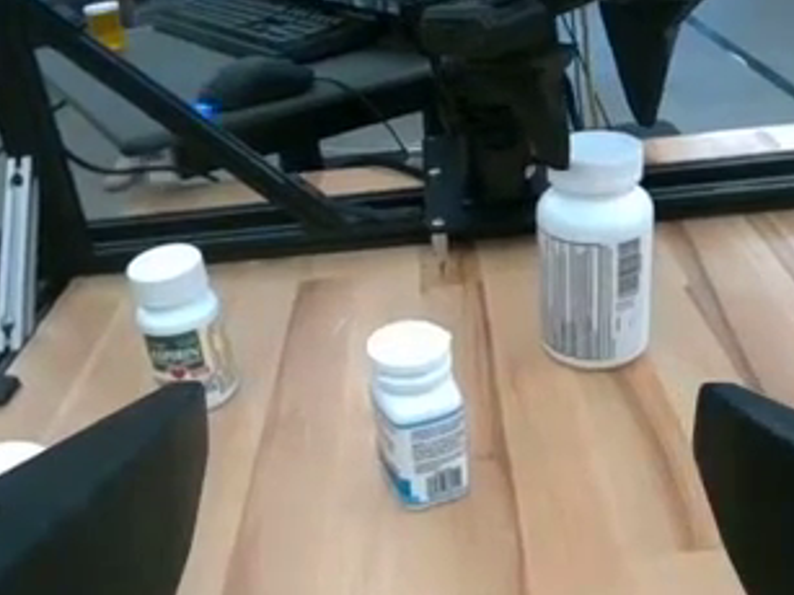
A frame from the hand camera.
Suppose the robot wants the white bottle at column 598, row 203 to leave its view as fast as possible. Should it rotate the camera left or right?
Answer:
Left
Suppose the white bottle at column 598, row 203 gets nudged to the right in the picture; would it end up more centred?
Answer:
No
